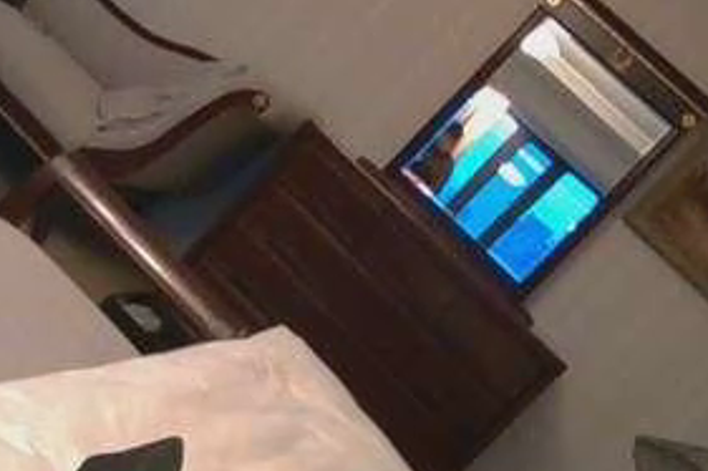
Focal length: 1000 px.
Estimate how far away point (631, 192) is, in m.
3.550
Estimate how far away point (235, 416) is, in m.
1.277
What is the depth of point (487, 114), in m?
3.612
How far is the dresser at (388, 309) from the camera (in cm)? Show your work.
True span: about 110.5 cm
Opposite edges: (255, 186), (508, 420)
Span in pixels = sqrt((508 - 255)^2 + (420 - 186)^2) = 345 px
Depth = focal length * true span / span in pixels = 1000 * 110.5 / 345 = 320.3 cm
